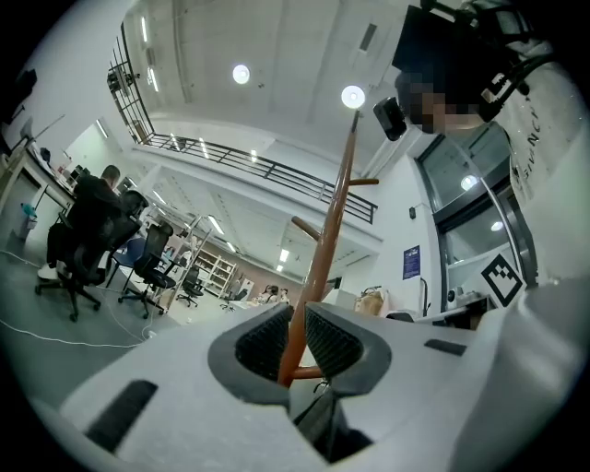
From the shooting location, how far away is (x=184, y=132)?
4.414 metres

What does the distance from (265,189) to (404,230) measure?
8.574 feet

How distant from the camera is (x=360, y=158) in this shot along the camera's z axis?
12.072 ft

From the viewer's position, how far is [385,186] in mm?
3100

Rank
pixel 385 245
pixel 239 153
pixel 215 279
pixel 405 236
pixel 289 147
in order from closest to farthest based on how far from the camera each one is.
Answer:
pixel 405 236, pixel 385 245, pixel 239 153, pixel 289 147, pixel 215 279

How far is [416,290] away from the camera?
99.4 cm

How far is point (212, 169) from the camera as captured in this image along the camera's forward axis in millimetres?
2525

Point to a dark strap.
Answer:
(318,419)

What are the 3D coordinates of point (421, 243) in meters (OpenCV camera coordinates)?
(1.764, 0.124, 1.548)

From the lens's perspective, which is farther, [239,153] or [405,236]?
[239,153]

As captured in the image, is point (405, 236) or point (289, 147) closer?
point (405, 236)

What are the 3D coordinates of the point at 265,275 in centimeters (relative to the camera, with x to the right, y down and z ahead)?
(-134.5, 184.8, 616.8)

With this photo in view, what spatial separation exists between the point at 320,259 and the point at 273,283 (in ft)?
20.782

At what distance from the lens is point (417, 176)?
2.101 m

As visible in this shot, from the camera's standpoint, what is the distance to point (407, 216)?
200.8 cm

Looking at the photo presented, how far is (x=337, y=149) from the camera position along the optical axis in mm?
3732

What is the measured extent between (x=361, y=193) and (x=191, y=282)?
5475 millimetres

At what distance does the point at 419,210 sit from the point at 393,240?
69.9 centimetres
